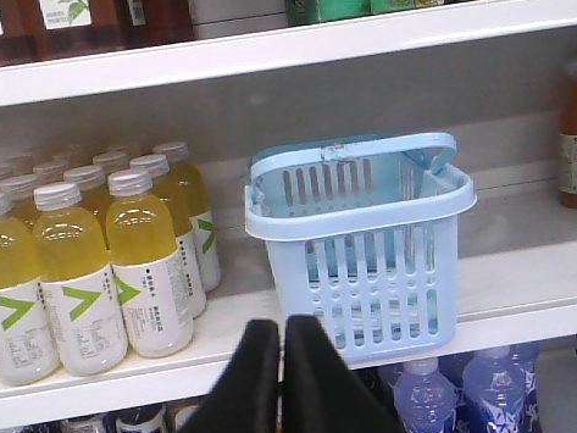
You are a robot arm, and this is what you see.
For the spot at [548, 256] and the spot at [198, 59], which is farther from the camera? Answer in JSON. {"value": "spot at [548, 256]"}
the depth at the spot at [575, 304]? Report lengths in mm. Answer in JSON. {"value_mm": 603}
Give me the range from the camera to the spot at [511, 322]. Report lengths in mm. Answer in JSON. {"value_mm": 602}
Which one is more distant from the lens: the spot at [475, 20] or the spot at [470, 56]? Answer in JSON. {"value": "spot at [470, 56]"}
